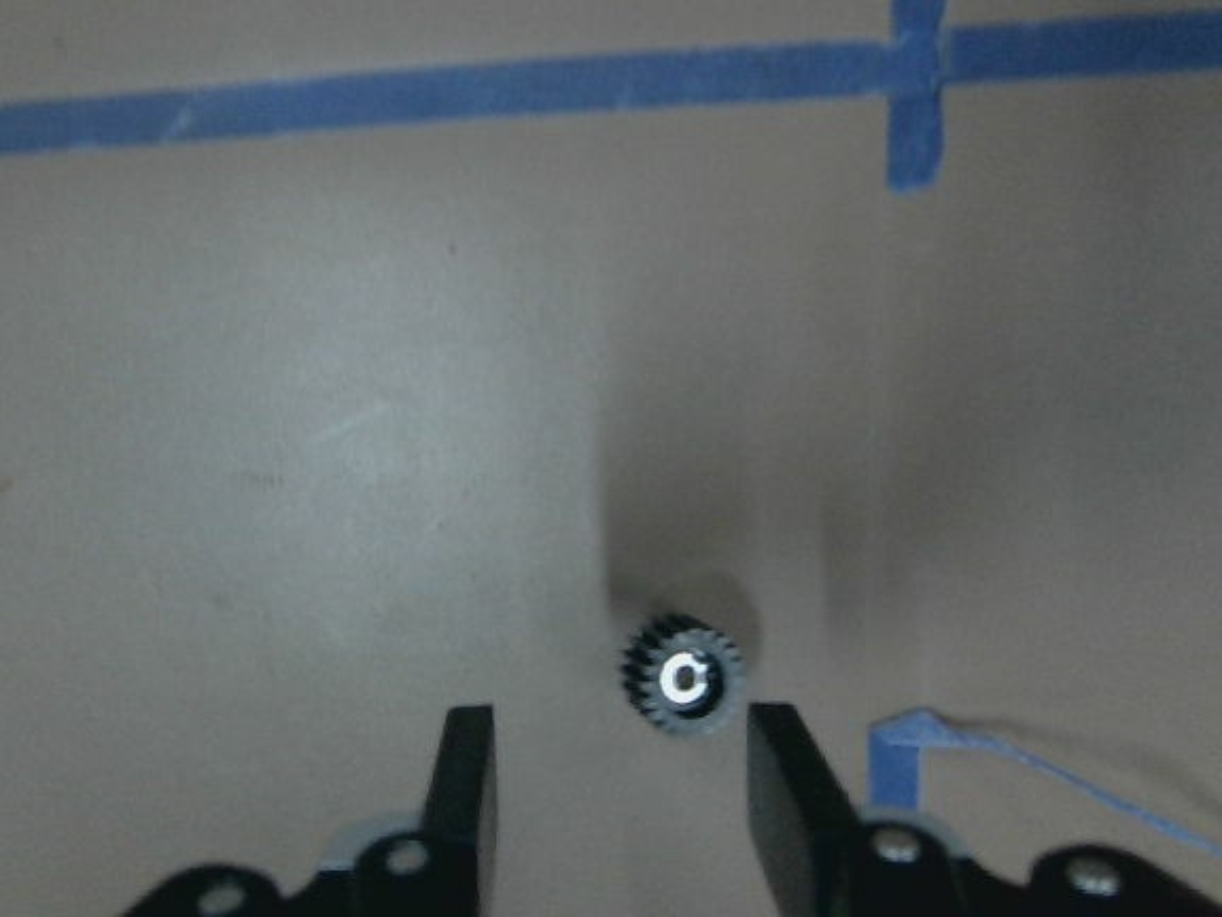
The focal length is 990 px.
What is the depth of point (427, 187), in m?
0.192
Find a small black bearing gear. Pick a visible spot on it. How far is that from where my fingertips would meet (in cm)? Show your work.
Where the fingertips would meet: pixel (620, 763), depth ~ 16.0 cm
Small black bearing gear: pixel (682, 667), depth ~ 19.7 cm
Forward = object depth - fingertip depth = 19.7 - 16.0 = 3.7 cm
Right of the fingertips ~ 1.5 cm
Down from the fingertips ~ -0.6 cm
Total distance = sqrt(forward**2 + right**2 + down**2) = sqrt(3.7**2 + 1.5**2 + (-0.6)**2) = 4.0 cm
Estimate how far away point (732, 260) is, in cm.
18.7
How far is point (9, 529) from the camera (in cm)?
21.7
